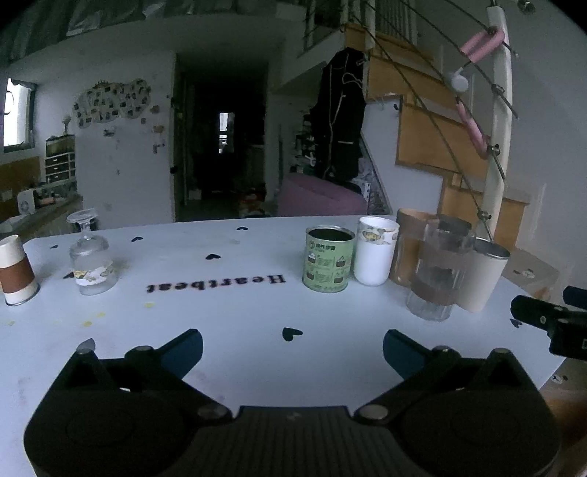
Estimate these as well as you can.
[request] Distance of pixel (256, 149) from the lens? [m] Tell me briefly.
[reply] The depth of pixel (256, 149) is 3.36m.
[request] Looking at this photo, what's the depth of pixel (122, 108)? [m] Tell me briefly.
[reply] The estimated depth of pixel (122, 108) from the camera is 1.94m.
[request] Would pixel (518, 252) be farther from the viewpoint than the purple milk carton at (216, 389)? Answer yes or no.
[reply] The camera can't see the purple milk carton from here.
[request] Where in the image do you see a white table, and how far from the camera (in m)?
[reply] (228, 305), 0.35m
